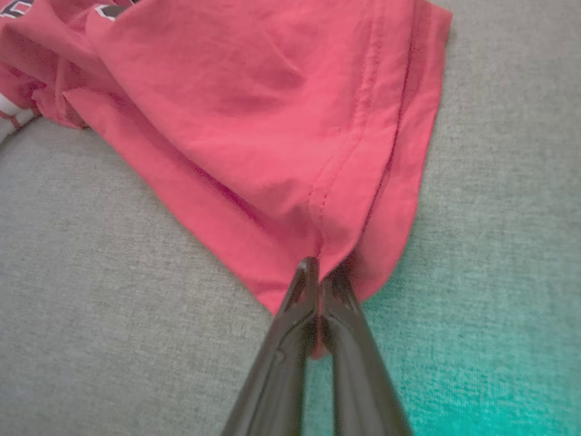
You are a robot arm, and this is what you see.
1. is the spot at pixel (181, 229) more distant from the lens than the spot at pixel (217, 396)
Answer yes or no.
yes
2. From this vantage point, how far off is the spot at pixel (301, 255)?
around 102 mm
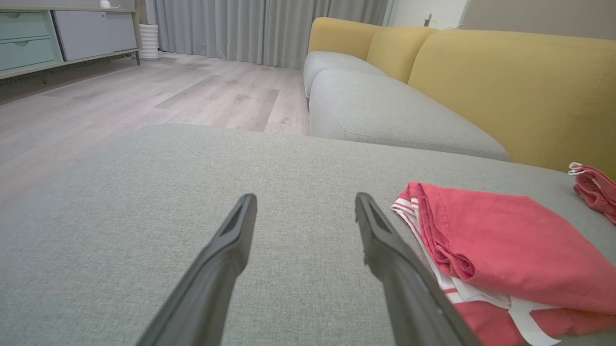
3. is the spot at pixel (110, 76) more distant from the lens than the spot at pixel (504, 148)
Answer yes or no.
yes
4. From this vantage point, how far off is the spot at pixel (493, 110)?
around 880 mm
